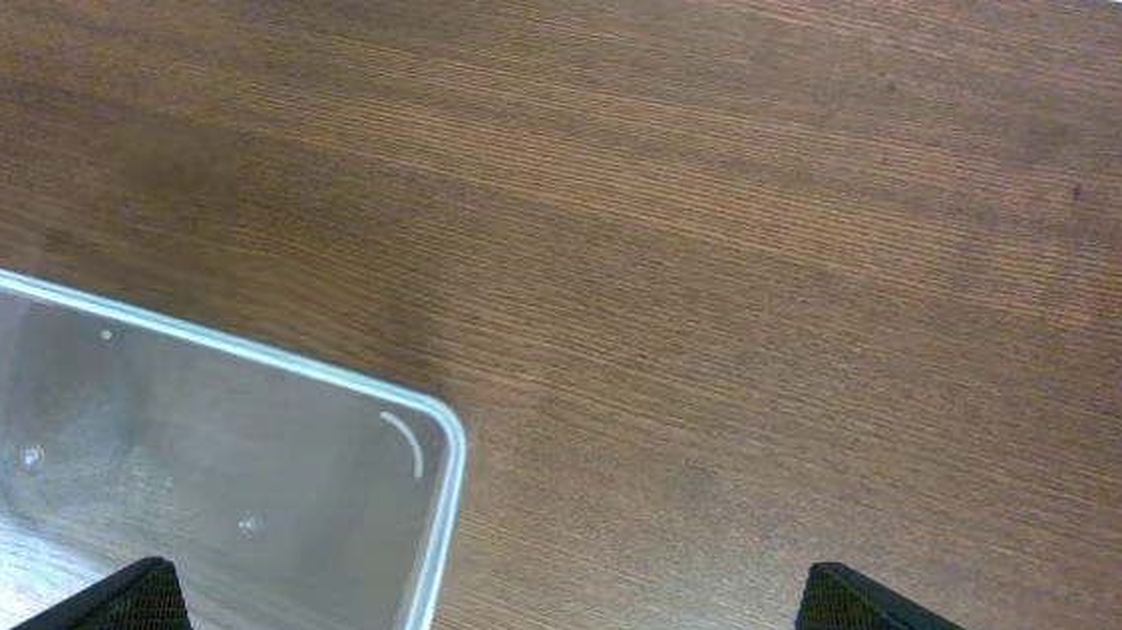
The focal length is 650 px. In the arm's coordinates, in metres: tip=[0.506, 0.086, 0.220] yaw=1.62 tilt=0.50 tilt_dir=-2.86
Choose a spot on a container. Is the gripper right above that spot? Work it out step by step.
Container: at (90, 436)
Spot straight below the gripper: (545, 453)
Gap right in the picture ≈ -0.251 m
Gap up in the picture ≈ 0.005 m
Picture right, in the arm's axes = (cos(yaw), sin(yaw)) = (cos(1.62), sin(1.62)) = (-0.049, 0.999)
Picture up, in the arm's axes = (-sin(yaw), cos(yaw)) = (-0.999, -0.049)
Move = gap right × picture right + gap up × picture up = -0.251 × (-0.049, 0.999) + 0.005 × (-0.999, -0.049) = (0.007, -0.251) m
Goal = tip + move = (0.506, 0.086) + (0.007, -0.251) = (0.513, -0.165) m
Length of the move = √(0.007² + (-0.251)²) = 0.251 m
Lined up (within 0.02 m)? 0.251 ≥ 0.02, so no
